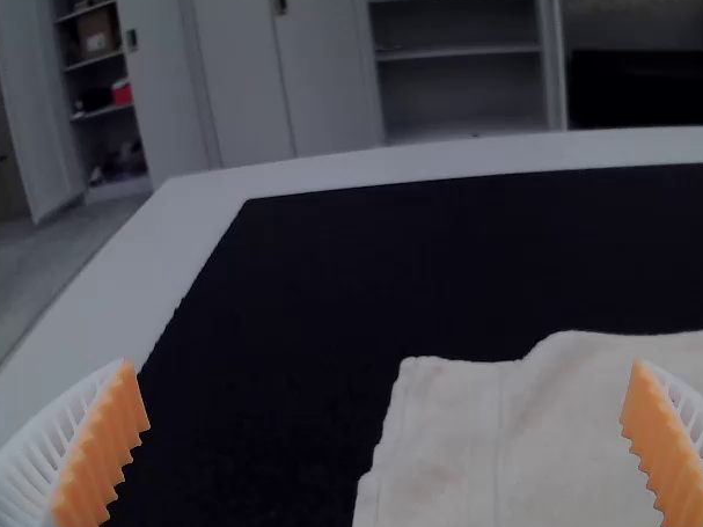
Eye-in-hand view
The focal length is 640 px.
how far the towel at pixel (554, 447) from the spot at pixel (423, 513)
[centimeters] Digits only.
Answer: 9.5
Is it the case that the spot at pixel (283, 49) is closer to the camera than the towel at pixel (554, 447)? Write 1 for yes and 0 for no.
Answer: 0
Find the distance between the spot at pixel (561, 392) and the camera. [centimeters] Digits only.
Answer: 41.3
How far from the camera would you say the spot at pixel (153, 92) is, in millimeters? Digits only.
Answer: 3278
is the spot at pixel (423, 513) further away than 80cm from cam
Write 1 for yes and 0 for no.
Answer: 0
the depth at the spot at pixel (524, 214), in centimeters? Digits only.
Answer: 71.6
